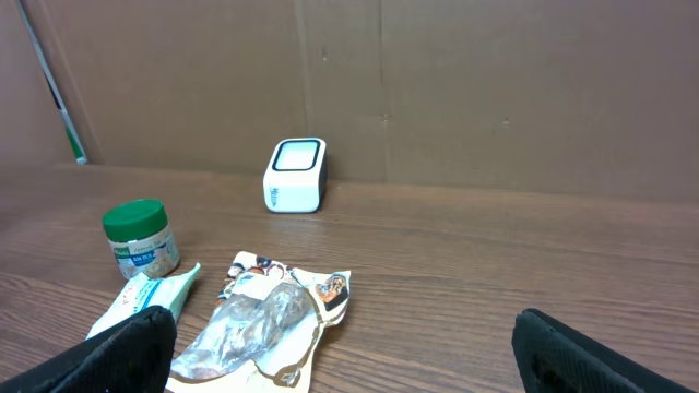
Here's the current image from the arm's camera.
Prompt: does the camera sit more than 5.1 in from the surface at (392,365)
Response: Yes

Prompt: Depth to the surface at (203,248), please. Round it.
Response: 19 in

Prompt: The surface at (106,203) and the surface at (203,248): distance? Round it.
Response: 12 in

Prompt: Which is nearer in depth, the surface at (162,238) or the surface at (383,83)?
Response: The surface at (162,238)

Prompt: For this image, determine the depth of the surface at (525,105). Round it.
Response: 21 in

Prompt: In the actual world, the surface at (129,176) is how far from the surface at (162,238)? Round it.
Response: 19 in

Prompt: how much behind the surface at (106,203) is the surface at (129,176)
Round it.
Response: 5 in

